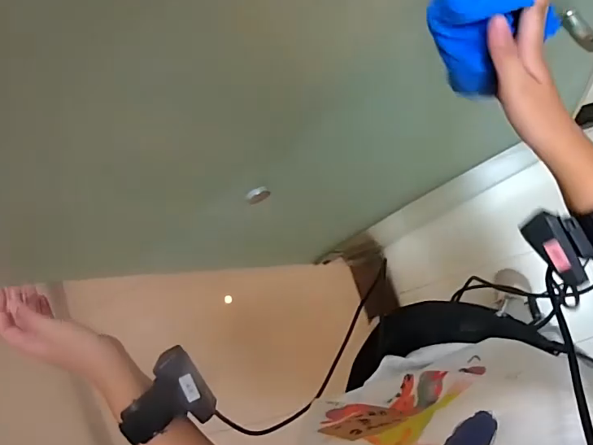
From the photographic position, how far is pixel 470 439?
24.8cm

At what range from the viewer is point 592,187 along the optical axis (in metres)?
0.33

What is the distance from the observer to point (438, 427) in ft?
0.90

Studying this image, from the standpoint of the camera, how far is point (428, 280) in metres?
1.27

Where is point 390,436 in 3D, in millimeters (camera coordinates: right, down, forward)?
(56, 135, 293)

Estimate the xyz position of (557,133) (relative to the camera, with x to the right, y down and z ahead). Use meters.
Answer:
(0.187, -0.072, 0.329)

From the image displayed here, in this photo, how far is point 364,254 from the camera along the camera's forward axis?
138.1 centimetres

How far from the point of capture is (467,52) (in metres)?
0.36

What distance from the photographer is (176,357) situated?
0.42 meters

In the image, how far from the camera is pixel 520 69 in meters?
0.33

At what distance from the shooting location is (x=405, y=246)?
1.36 meters

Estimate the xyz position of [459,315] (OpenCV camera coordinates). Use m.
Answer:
(0.174, 0.100, 0.510)
